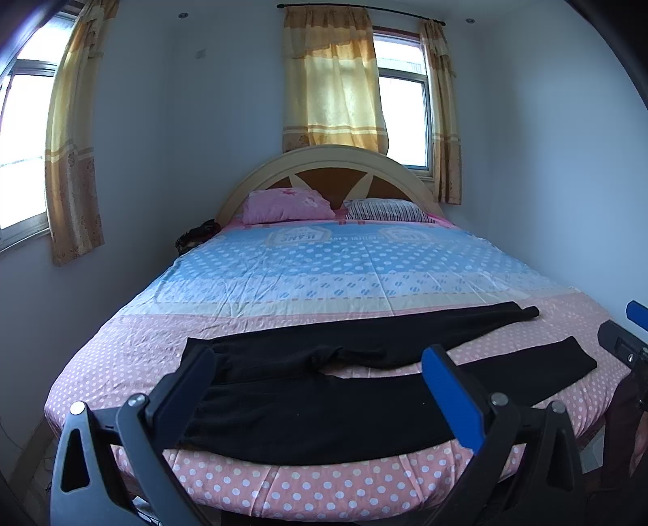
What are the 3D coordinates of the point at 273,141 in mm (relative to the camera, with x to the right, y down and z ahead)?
(-347, -1098, 1771)

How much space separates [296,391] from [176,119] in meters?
2.356

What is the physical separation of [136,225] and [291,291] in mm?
1500

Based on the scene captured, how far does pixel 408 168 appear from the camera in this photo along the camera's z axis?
1934 mm

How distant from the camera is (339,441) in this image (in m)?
0.274

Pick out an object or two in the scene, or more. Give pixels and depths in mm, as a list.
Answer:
- bed (324, 482): 219 mm
- pink pillow (288, 206): 1525 mm
- arched headboard (336, 161): 1794 mm
- striped pillow (385, 210): 1651 mm

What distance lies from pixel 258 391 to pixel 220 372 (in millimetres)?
88

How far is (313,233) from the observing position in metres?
1.262

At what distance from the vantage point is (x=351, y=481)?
21.8 cm

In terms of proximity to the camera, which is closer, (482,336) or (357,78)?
(482,336)

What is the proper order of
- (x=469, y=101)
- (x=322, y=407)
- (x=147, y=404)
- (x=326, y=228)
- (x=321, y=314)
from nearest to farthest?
(x=147, y=404), (x=322, y=407), (x=321, y=314), (x=326, y=228), (x=469, y=101)

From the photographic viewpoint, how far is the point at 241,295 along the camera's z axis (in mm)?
673

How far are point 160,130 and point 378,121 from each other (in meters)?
1.864

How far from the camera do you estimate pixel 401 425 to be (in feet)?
0.945

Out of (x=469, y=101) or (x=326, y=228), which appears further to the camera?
(x=469, y=101)

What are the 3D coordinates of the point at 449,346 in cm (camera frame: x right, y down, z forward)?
(26.3, 13.9, 42.7)

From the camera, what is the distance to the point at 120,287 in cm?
124.1

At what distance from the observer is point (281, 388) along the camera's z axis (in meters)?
0.368
